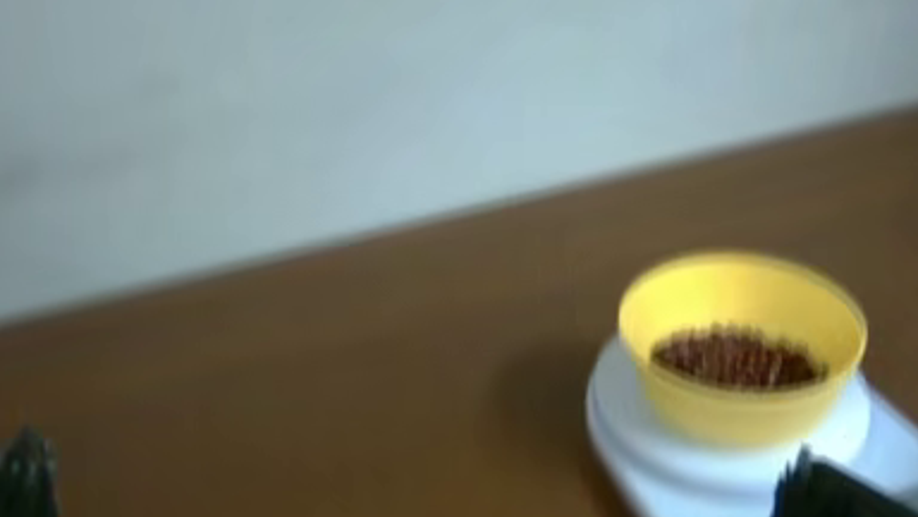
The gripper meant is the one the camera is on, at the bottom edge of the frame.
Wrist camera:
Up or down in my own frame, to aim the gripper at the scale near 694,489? Down
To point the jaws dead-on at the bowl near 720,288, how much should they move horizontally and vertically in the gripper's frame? Right by 17.3 centimeters, then down by 16.4 centimeters
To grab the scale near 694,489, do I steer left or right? Right
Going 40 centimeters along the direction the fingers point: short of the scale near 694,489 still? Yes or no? No
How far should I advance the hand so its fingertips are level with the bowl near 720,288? 32.0 centimeters
